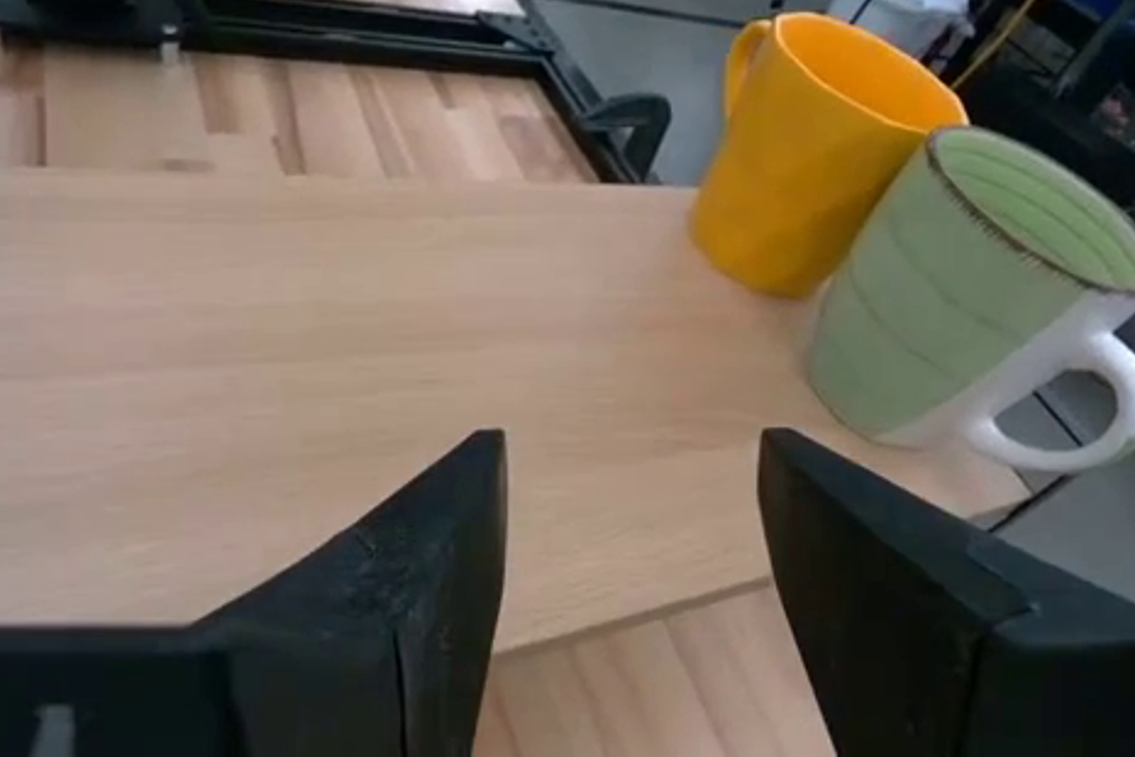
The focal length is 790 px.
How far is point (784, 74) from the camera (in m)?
0.302
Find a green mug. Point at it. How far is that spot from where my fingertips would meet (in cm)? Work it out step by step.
Where the fingertips would meet: at (643, 454), depth ≈ 10.9 cm
Green mug: at (994, 279), depth ≈ 24.8 cm
Forward = object depth − fingertip depth = 24.8 − 10.9 = 13.9 cm
Right of the fingertips ≈ 12.5 cm
Down from the fingertips ≈ -3.2 cm
Distance = √(forward² + right² + down²) = √(13.9² + 12.5² + (-3.2)²) = 19.0 cm
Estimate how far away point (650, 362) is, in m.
0.309
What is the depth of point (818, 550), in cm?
8.6
